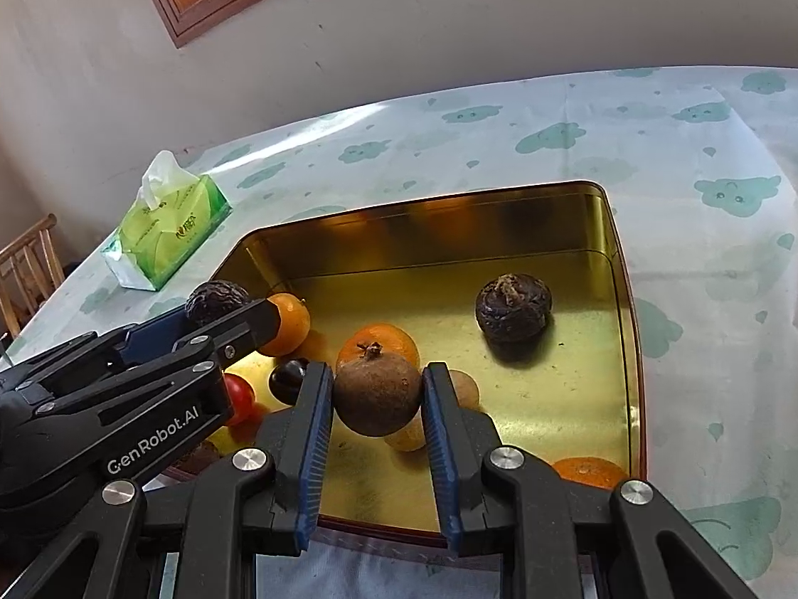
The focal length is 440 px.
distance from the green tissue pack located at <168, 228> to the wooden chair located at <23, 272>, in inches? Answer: roughly 44.0 in
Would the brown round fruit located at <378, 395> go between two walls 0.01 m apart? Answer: no
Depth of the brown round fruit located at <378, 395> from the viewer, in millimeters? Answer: Maybe 110 mm.
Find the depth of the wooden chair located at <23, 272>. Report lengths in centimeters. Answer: Roughly 105.4 cm from the viewpoint.
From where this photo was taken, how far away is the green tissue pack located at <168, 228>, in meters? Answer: Estimated at 0.406 m.
